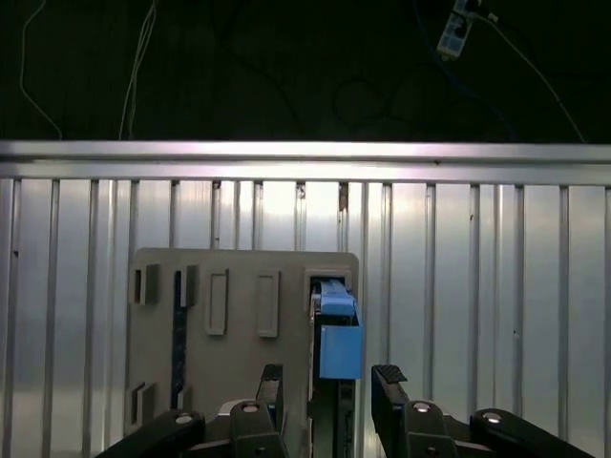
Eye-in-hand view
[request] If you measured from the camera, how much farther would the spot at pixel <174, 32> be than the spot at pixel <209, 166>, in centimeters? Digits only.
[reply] 88.3
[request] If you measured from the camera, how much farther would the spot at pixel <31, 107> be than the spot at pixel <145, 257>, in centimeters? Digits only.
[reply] 92.1
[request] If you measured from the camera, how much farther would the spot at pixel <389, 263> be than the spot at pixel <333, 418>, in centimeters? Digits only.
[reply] 15.7
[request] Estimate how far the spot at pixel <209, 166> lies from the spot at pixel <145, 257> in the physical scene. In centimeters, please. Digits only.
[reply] 10.4
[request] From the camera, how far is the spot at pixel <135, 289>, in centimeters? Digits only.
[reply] 32.9
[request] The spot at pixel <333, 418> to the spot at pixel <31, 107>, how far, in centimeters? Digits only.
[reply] 152.7
